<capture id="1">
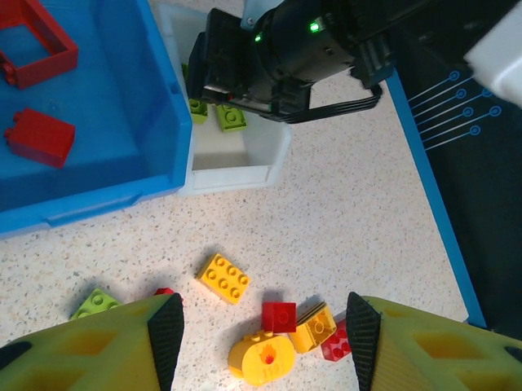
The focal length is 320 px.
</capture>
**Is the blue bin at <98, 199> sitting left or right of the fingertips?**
To grasp the blue bin at <98, 199>, the jaws have to slide left.

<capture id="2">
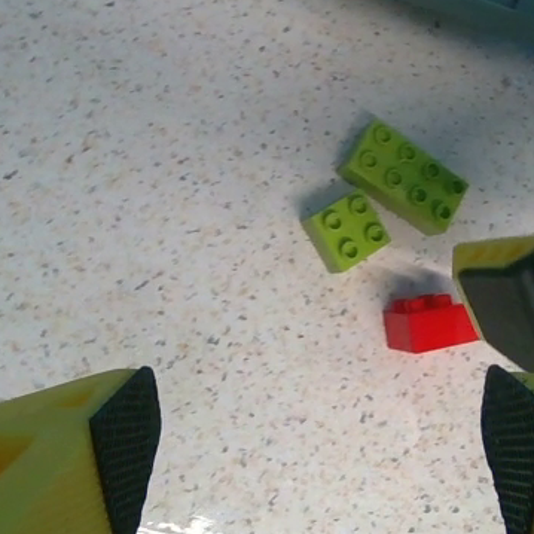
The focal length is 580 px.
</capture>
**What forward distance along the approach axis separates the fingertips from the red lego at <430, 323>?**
The forward distance from the fingertips along the gripper's pointing direction to the red lego at <430, 323> is 15.2 cm.

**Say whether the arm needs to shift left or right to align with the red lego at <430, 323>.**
To reach the red lego at <430, 323>, the hand has to go right.

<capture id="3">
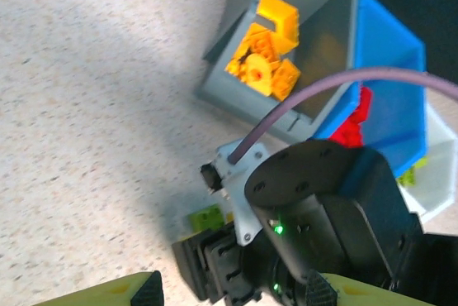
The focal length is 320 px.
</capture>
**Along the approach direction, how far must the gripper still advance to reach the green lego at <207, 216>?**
Measured along the approach axis, the fingertips are short of the green lego at <207, 216> by 21.7 cm.

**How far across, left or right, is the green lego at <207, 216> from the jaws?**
With respect to the gripper tips, the lateral displacement of the green lego at <207, 216> is 3.0 cm to the left.

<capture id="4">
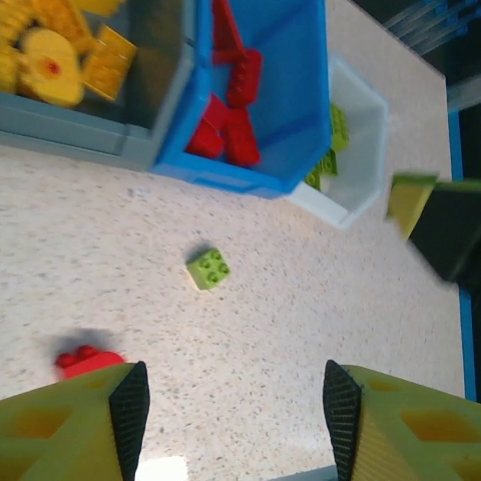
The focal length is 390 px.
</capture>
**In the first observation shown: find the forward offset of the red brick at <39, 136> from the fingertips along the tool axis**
Only counting the approach direction, the red brick at <39, 136> is forward of the fingertip plane by 18.0 cm.

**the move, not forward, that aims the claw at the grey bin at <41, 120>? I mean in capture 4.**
Aligning the claw with the grey bin at <41, 120> in the gripper's frame takes 14.1 cm to the left and 2.3 cm up.

